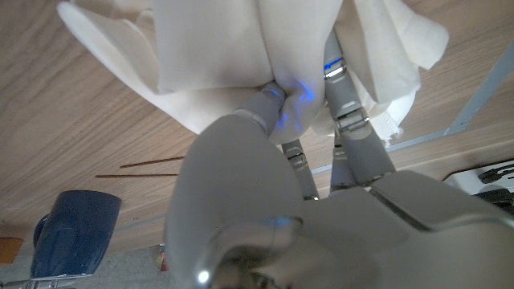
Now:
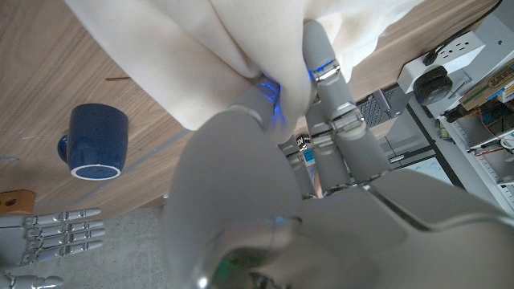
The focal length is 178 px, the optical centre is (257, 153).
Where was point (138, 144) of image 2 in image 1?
[132, 215]
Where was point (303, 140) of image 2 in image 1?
hidden
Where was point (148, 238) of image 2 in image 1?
[137, 281]
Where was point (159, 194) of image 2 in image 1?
[154, 243]
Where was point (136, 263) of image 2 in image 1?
out of view
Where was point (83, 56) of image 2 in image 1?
[70, 161]
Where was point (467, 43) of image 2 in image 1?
out of view
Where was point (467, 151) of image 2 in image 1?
out of view
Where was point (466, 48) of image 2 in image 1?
out of view
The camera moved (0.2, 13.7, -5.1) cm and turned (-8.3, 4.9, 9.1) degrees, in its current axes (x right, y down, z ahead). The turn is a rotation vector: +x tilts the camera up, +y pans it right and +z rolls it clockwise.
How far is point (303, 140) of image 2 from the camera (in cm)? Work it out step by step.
Same point in image 1: hidden, so can't triangulate
Depth ≈ 76.1 cm
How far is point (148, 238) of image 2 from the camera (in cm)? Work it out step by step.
Same point in image 1: (137, 281)
Lens distortion: small, but non-square pixels can throw off triangulation
Depth ≈ 105.5 cm
